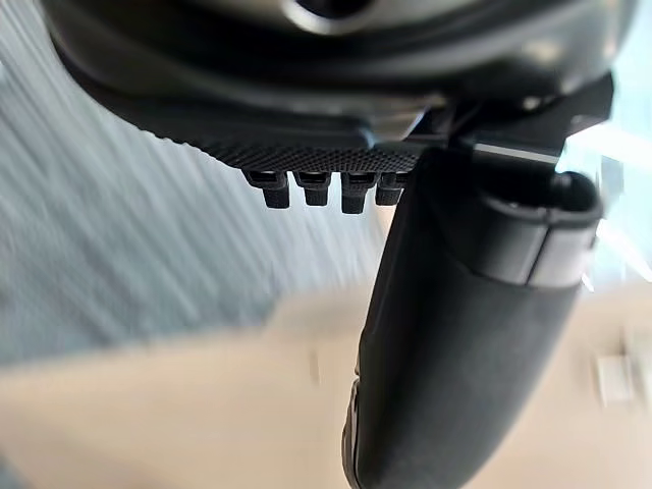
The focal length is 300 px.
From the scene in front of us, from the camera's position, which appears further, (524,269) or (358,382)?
(358,382)

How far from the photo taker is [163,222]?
85.9 cm

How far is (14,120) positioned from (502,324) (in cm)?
94.1

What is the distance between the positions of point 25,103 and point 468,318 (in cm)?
96.8

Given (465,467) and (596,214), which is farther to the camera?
(465,467)

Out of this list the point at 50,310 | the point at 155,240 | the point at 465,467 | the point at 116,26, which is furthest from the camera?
the point at 155,240

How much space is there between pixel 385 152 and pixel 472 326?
0.126 feet

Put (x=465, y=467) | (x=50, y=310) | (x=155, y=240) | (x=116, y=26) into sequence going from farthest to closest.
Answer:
(x=155, y=240), (x=50, y=310), (x=465, y=467), (x=116, y=26)

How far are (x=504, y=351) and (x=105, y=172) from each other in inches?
37.67

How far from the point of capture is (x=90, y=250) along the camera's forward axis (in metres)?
0.68

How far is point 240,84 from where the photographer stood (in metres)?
0.05

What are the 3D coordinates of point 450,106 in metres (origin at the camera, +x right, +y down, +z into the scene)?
(0.018, -0.024, 0.048)

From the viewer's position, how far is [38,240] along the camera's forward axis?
1.977 feet

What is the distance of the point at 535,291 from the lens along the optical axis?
4.4cm

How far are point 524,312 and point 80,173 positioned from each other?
0.93m

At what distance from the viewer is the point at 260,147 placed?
2.61 inches

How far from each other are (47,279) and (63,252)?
6.6 cm

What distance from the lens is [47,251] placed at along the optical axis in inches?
24.10

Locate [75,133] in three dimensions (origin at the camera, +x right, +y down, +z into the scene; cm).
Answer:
(-62.3, -29.8, 71.5)

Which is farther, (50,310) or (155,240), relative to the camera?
(155,240)

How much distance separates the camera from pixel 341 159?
73mm

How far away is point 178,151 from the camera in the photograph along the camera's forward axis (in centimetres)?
97.6

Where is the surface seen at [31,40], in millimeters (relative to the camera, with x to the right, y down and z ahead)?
(-705, -502, 666)
